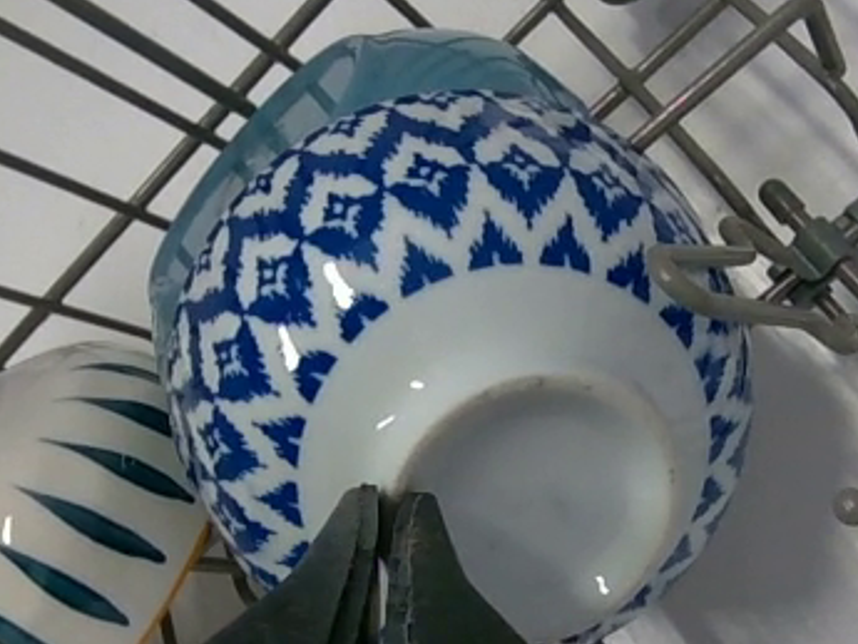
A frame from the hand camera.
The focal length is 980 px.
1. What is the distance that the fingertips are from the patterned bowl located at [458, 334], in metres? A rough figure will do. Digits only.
0.03
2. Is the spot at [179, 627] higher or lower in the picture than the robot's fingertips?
lower
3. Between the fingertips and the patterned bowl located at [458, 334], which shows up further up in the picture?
the patterned bowl located at [458, 334]
